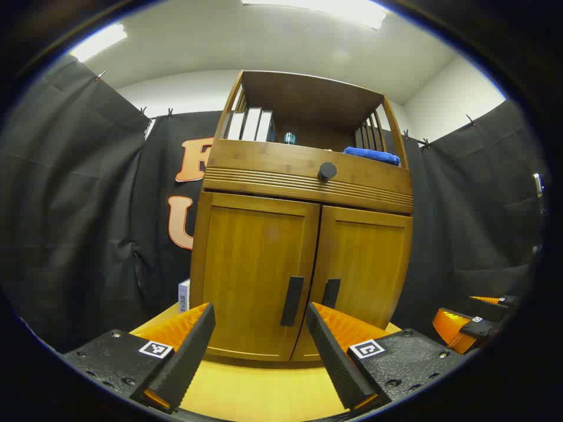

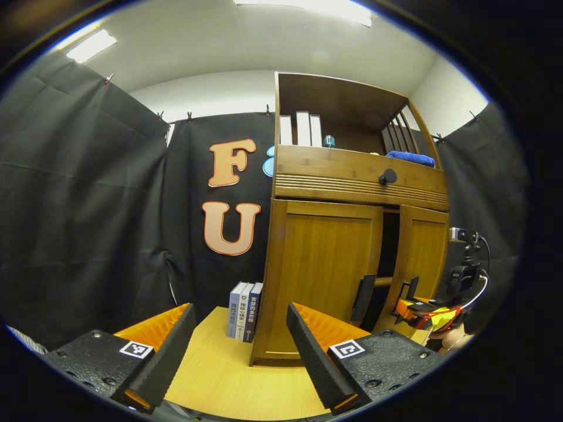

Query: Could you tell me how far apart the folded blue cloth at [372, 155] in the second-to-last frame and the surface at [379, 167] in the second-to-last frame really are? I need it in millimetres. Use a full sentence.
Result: The segment joining the folded blue cloth at [372, 155] in the second-to-last frame and the surface at [379, 167] in the second-to-last frame has a length of 52 mm.
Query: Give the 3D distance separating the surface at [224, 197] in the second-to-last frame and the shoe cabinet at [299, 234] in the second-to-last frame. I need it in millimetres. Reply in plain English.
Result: Straight-line distance, the surface at [224, 197] in the second-to-last frame to the shoe cabinet at [299, 234] in the second-to-last frame: 193 mm.
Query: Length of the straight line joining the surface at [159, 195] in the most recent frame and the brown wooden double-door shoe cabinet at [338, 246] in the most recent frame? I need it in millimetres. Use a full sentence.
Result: The Euclidean distance from the surface at [159, 195] in the most recent frame to the brown wooden double-door shoe cabinet at [338, 246] in the most recent frame measures 971 mm.
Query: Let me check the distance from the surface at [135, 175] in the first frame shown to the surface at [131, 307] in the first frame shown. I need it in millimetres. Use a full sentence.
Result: The actual distance between the surface at [135, 175] in the first frame shown and the surface at [131, 307] in the first frame shown is close to 931 mm.
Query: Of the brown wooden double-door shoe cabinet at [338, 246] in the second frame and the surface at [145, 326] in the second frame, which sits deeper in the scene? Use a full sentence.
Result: Of the two, the brown wooden double-door shoe cabinet at [338, 246] in the second frame and the surface at [145, 326] in the second frame, the farther is the brown wooden double-door shoe cabinet at [338, 246] in the second frame.
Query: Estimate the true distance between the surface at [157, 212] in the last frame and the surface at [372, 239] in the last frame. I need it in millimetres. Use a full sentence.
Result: Measured in 3D, the distance from the surface at [157, 212] in the last frame to the surface at [372, 239] in the last frame is 1014 mm.
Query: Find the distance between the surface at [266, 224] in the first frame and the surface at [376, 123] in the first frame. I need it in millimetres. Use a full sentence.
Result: Measured in 3D, the distance from the surface at [266, 224] in the first frame to the surface at [376, 123] in the first frame is 738 mm.
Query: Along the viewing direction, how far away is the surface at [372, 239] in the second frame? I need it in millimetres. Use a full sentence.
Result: The surface at [372, 239] in the second frame has a depth from the camera of 425 mm.
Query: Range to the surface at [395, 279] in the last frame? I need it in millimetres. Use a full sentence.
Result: From where the picture was taken, the surface at [395, 279] in the last frame is about 405 mm away.
